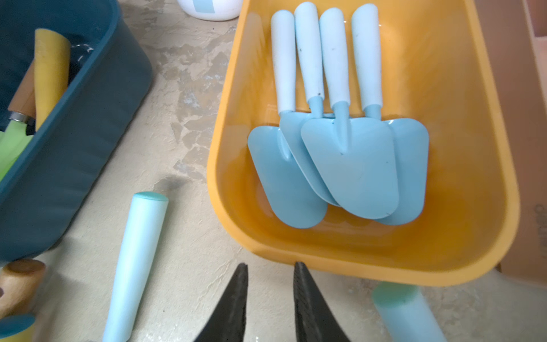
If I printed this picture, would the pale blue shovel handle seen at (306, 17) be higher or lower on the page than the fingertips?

higher

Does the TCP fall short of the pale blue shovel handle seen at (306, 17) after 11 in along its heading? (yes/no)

no

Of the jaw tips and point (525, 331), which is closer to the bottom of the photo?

point (525, 331)

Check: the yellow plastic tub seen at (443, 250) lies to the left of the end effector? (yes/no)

no

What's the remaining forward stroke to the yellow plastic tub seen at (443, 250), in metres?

0.018

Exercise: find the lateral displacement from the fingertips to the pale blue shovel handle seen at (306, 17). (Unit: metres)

right 0.034

